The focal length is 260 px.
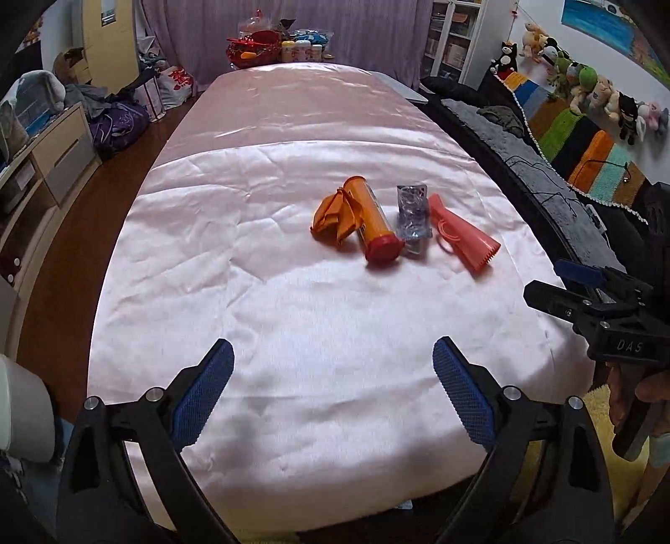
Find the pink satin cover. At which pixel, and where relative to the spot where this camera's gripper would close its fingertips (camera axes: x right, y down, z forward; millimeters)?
(292, 327), offset (-31, 8, 55)

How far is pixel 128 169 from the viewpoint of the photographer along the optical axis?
949 millimetres

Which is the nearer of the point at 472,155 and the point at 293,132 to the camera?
the point at 293,132

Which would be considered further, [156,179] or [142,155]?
[142,155]

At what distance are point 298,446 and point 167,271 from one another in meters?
0.18

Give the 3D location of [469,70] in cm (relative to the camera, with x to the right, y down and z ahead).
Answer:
(95.7, -142.4, 123.5)

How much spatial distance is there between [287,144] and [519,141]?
55.17 inches

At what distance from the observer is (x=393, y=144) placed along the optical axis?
352mm

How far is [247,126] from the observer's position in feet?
1.19

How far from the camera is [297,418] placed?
147 millimetres

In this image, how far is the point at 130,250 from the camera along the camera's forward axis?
0.21 meters

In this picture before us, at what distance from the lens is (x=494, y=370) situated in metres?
0.17

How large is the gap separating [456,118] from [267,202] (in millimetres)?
1318

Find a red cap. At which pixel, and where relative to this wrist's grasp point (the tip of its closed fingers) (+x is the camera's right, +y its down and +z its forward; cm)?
(384, 249), offset (4.0, -5.2, 8.0)

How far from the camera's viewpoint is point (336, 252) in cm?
22.8

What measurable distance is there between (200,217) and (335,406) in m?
0.22

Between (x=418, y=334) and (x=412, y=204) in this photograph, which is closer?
(x=418, y=334)

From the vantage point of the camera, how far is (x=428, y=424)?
14.8 centimetres

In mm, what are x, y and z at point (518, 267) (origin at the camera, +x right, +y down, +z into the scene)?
(209, -2, 242)
